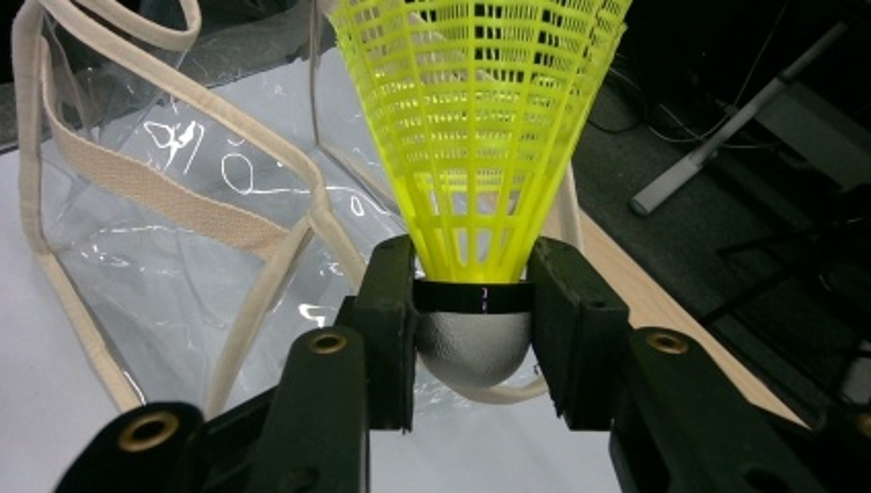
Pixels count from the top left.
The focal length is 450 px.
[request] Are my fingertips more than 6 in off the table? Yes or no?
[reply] Yes.
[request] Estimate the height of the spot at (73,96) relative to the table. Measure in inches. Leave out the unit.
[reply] 5.9
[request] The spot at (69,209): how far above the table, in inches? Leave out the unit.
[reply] 0.7
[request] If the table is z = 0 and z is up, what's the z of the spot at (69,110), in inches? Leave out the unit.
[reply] 5.6
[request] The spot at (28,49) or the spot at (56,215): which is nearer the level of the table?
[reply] spot at (56,215)
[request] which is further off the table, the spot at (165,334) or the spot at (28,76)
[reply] spot at (28,76)
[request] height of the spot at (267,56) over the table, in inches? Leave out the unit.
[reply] 0.0
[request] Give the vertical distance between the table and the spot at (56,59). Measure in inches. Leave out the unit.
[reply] 6.2
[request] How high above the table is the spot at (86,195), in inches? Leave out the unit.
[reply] 0.8
